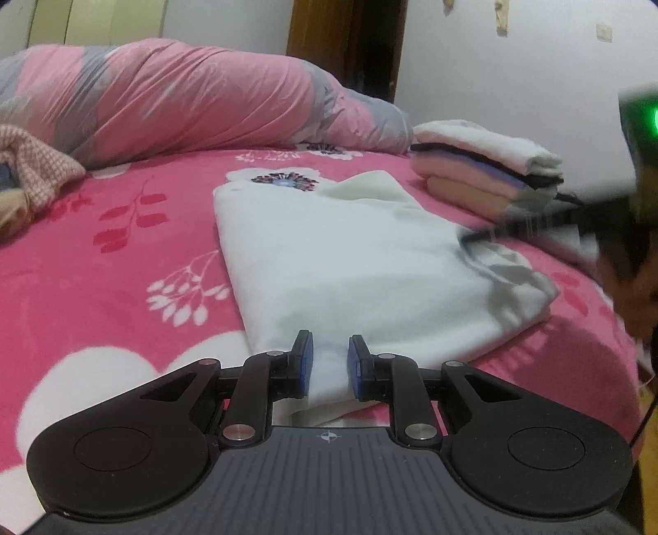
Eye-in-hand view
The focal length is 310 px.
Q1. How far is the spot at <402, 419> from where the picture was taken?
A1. 6.6 centimetres.

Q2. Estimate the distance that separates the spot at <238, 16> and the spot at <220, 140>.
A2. 208.3 centimetres.

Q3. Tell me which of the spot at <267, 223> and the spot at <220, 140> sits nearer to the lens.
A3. The spot at <267, 223>.

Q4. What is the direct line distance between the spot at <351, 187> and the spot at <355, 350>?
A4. 27.8 centimetres.

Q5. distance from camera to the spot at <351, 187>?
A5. 36.8 centimetres.

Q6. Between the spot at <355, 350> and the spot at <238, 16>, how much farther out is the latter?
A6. 162.9 centimetres.

